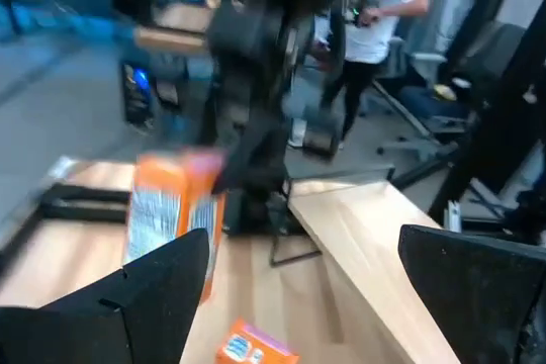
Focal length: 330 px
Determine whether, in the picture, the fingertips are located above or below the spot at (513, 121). The fingertips appear below the spot at (513, 121) in the picture.
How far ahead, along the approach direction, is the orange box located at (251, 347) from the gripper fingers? For the fingertips to be even with the orange box located at (251, 347), the arm must advance 14 cm.
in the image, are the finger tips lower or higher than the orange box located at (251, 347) The finger tips are higher in the image.
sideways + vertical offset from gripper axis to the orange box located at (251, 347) Relative to where the gripper currently aims, the orange box located at (251, 347) lies 3 cm left and 19 cm down.
